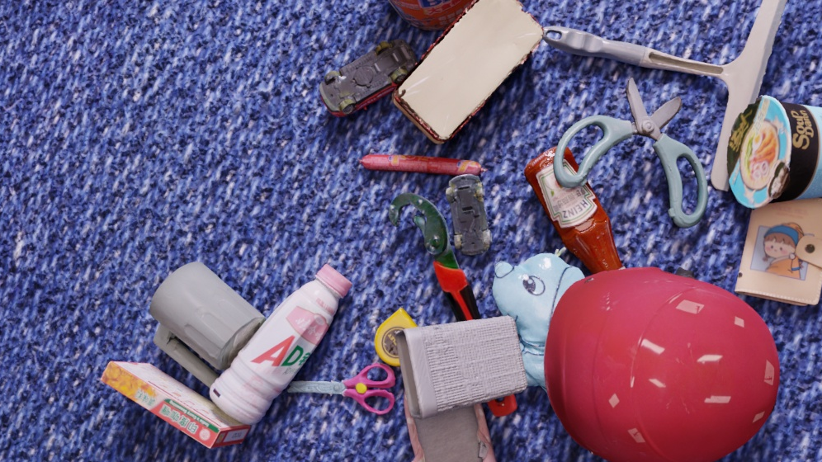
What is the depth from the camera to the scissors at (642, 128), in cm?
79.7
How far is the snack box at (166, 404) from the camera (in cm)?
86.5
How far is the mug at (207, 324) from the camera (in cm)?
87.7
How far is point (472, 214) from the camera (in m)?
0.837
